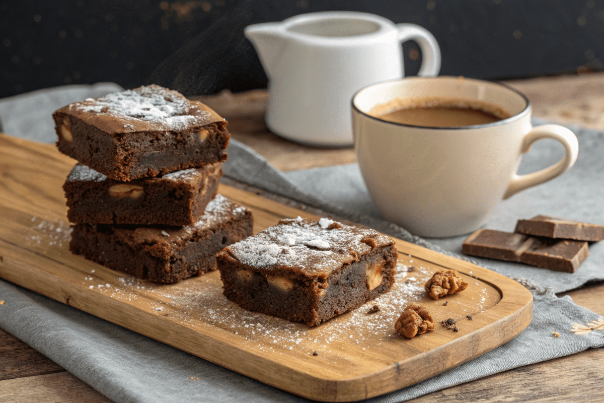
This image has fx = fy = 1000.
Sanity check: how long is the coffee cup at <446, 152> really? 4.5 inches
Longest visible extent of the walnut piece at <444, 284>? 0.7 inches
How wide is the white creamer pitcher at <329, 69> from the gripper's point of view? 4.2 inches
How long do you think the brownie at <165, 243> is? 3.3 inches
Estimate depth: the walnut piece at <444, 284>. 17.9 inches
